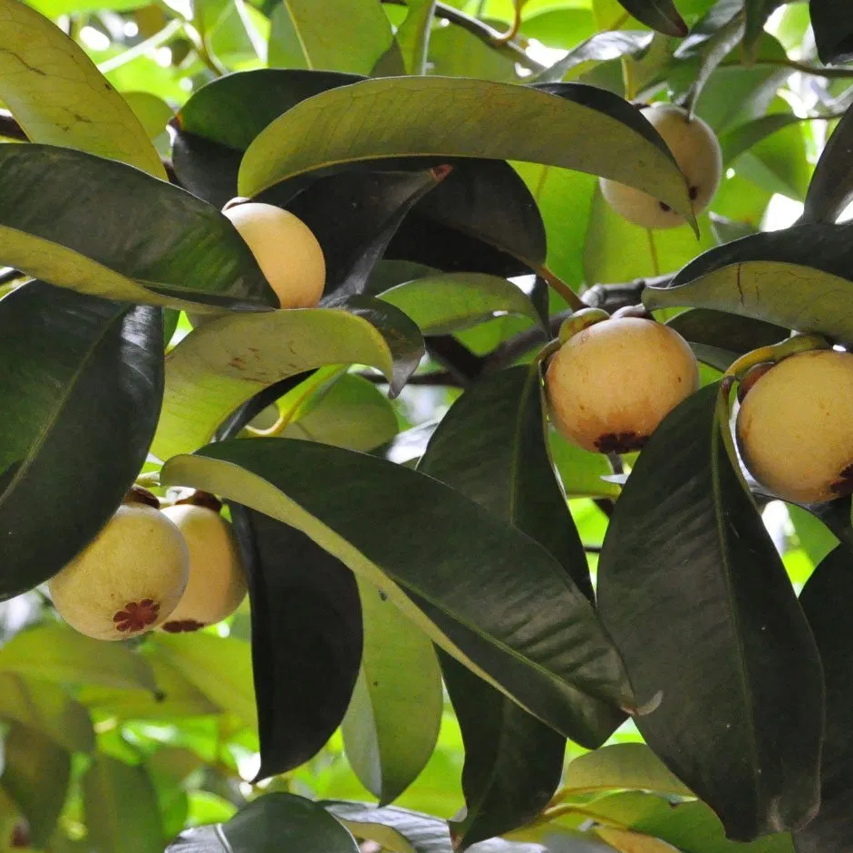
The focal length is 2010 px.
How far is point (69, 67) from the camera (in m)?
0.69
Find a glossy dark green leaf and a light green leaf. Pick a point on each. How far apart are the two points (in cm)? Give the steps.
Glossy dark green leaf: at (53, 222), depth ≈ 62.7 cm
Light green leaf: at (463, 131), depth ≈ 68.6 cm
Offset across the image ≈ 13.9 cm
Depth offset = 68.6 - 62.7 = 5.9 cm
Total distance = sqrt(offset across the image^2 + depth offset^2) = sqrt(13.9^2 + 5.9^2) = 15.1 cm
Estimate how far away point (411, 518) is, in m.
0.64
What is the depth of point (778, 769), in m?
0.61
